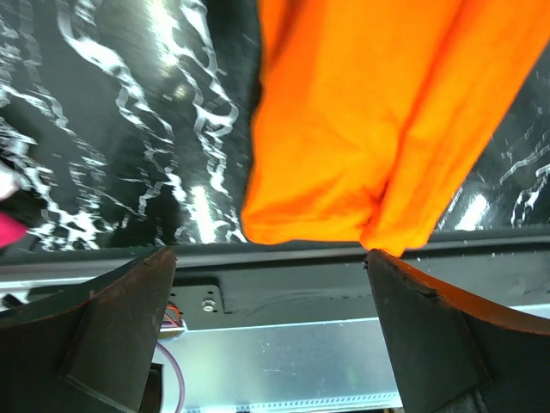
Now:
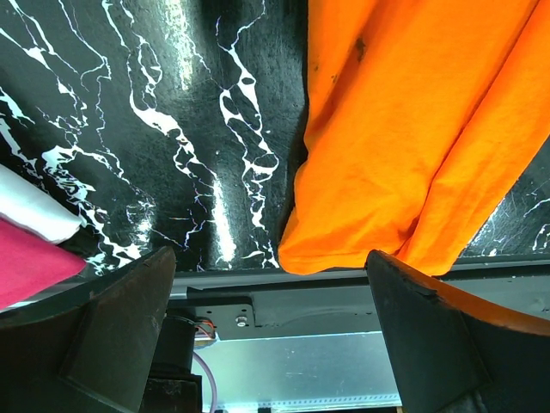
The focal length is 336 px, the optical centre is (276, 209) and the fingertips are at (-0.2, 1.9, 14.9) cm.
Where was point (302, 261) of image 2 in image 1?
[267, 229]
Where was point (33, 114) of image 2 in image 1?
out of view
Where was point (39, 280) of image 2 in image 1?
out of view
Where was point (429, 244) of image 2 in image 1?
[402, 206]
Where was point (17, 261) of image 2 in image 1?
out of view
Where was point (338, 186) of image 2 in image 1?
[300, 135]
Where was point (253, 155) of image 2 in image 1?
[207, 101]
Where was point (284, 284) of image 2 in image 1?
[255, 263]
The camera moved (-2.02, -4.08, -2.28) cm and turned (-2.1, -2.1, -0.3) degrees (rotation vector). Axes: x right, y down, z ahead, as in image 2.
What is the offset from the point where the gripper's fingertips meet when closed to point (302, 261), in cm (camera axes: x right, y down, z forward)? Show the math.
Same point in image 1: (267, 229)
Lens distortion: small
Corrected for the turn = (267, 229) rotated by (2.1, 2.1, 0.3) degrees = (279, 217)
Shift in y = 217 - 261 = -44 px
Pixels from centre = 217 - 209 = 8 px
Depth = (focal length * move down - pixels from centre * move ahead) / shift = (336 * (-4.08) - 8 * (-2.28)) / (-44) = (-1370.88 - (-18.24)) / (-44) = -1352.64 / (-44) = 30.7 cm
Right of the camera = (x - centre x) * depth / focal length = (302 - 276) * 30.7 / 336 = 2.4 cm
Down from the camera = (y - centre y) * depth / focal length = (261 - 209) * 30.7 / 336 = 4.8 cm
Offset = (right, down, depth) - fingertips = (2.4, 4.8, 30.7) - (-0.2, 1.9, 14.9) = (2.6, 2.9, 15.8) cm
Between the fingers? no
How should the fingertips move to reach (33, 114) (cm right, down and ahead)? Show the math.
Same point in image 1: out of view, so can't triangulate
Estimated depth: about 20.8 cm
Right of the camera: about -15.2 cm
Down from the camera: about -5.9 cm
Offset = (right, down, depth) - fingertips = (-15.2, -5.9, 20.8) - (-0.2, 1.9, 14.9) = (-15.0, -7.8, 5.9) cm
Between the fingers? no
